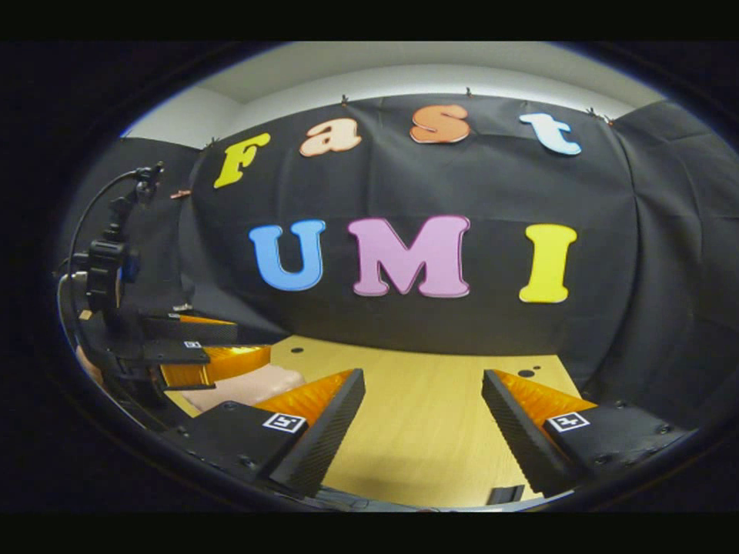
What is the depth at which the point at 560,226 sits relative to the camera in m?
0.514

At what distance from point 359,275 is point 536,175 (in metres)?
0.711

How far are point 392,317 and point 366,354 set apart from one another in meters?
0.226

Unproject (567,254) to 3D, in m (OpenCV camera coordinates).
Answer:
(0.605, -0.100, 0.523)

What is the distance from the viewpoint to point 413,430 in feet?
1.402

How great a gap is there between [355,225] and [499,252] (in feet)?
1.552

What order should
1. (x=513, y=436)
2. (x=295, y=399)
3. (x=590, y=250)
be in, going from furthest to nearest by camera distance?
(x=590, y=250) → (x=295, y=399) → (x=513, y=436)

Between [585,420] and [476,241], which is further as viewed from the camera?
[476,241]

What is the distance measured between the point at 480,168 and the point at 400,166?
25.2cm

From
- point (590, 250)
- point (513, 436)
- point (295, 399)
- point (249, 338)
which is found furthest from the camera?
point (249, 338)

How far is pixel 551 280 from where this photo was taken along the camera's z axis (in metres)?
0.567

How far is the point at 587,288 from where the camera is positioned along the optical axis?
51.1 centimetres

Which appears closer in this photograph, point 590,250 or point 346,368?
point 590,250

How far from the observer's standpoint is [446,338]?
2.510 ft

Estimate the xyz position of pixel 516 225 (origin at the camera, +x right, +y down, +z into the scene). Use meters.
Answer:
(0.427, -0.187, 0.578)

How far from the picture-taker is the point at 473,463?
0.889 feet

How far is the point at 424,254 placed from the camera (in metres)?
0.709

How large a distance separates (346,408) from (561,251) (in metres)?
0.757

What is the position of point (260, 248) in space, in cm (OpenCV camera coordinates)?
(-48.5, -14.6, 92.3)

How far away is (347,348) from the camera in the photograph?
957 millimetres

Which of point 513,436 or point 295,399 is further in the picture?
point 295,399

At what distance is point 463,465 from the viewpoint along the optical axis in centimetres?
27.5

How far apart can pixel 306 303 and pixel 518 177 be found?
3.070 ft
